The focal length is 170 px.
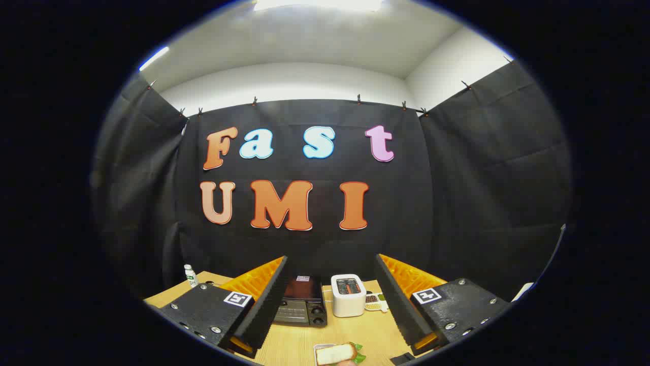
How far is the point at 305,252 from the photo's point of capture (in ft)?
2.72

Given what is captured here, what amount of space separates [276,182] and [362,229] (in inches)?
21.82

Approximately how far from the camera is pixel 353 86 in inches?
45.09

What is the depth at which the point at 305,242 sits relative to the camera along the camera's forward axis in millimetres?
836

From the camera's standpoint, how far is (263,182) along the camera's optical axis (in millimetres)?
868

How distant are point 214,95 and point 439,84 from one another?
205.2 centimetres

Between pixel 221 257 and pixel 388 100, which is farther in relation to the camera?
pixel 388 100

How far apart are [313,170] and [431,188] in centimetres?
73.2

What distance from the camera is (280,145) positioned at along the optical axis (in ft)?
2.97

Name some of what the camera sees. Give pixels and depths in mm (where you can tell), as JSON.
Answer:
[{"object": "wooden table", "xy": [366, 330]}, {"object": "dark toaster oven", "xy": [303, 301]}, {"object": "white pop-up toaster", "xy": [347, 295], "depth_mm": 464}, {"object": "small white bottle", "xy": [190, 276]}]

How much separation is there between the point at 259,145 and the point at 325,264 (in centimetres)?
86.6

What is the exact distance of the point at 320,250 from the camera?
2.739 feet

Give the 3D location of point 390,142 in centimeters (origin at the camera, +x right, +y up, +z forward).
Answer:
(37.2, 33.2, 93.8)

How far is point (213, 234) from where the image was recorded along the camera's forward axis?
812 millimetres

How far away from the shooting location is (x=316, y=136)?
922mm

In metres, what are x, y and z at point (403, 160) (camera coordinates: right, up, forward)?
(0.446, 0.200, 0.925)

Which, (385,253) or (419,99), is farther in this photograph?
(419,99)
